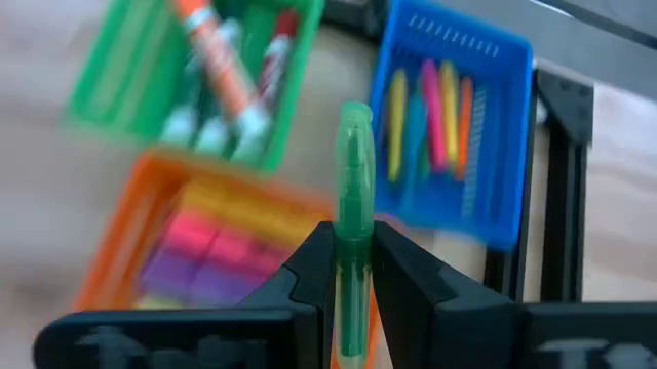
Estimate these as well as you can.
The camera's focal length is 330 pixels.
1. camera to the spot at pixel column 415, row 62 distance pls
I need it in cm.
Roughly 27.2cm
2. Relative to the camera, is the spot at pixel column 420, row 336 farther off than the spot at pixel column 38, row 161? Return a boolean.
False
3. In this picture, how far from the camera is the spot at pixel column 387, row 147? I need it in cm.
Roughly 26.0cm
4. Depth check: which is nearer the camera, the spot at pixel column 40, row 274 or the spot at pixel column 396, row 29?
The spot at pixel column 40, row 274
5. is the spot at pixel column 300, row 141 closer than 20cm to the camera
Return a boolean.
False
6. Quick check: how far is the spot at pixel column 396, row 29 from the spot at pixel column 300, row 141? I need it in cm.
Roughly 11.1cm
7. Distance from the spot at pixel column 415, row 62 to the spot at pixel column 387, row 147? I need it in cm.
Roughly 7.6cm
